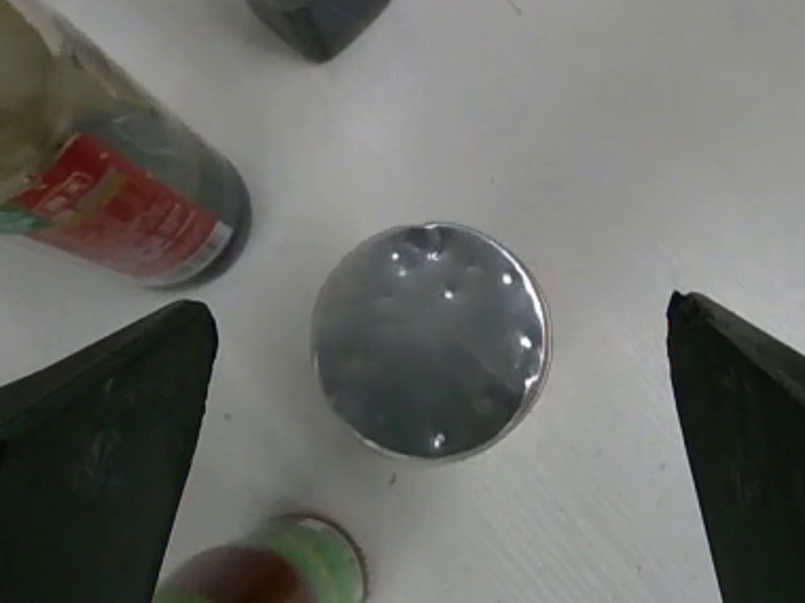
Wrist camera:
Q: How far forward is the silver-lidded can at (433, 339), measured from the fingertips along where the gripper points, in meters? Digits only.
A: 0.023
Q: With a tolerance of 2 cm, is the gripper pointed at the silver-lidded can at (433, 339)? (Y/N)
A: N
